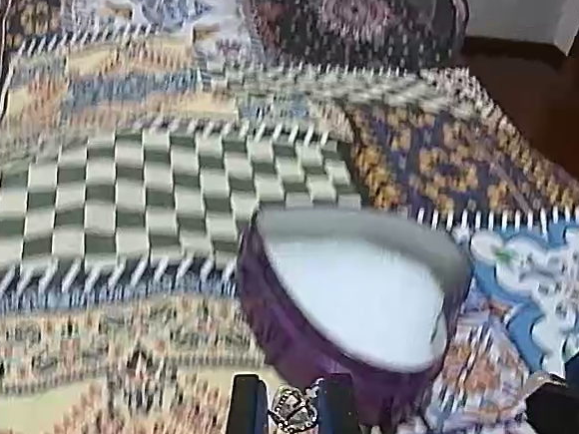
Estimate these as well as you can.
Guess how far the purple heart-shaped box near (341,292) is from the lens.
9.8 inches.
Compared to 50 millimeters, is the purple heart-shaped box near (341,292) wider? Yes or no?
Yes.
